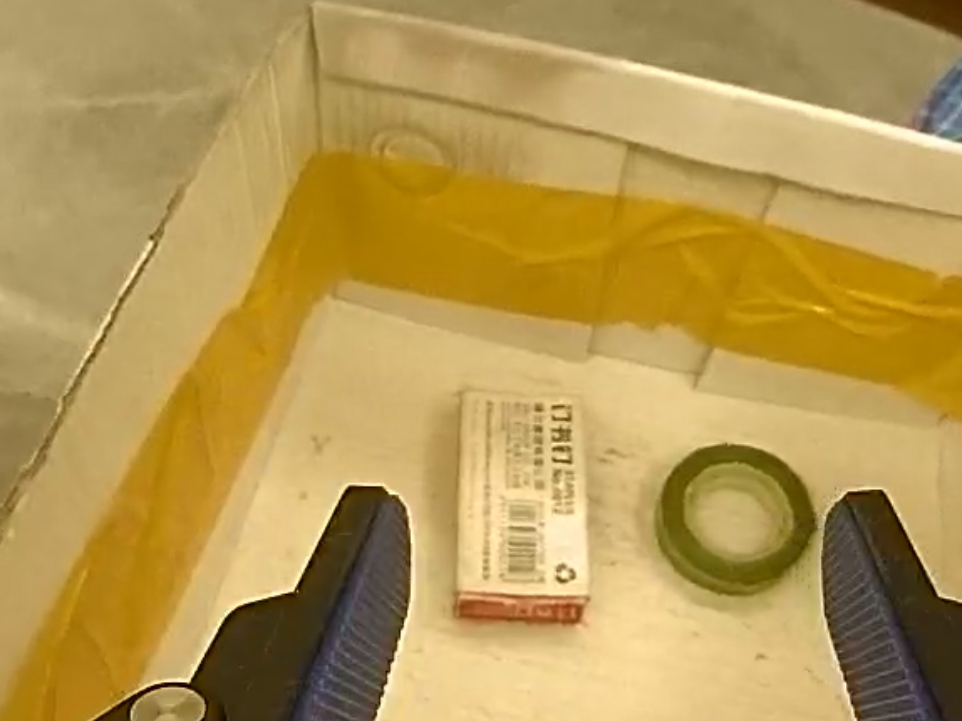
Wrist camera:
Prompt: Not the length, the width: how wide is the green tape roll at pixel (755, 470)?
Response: 4.6 cm

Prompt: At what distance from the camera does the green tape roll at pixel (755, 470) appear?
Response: 31.2 cm

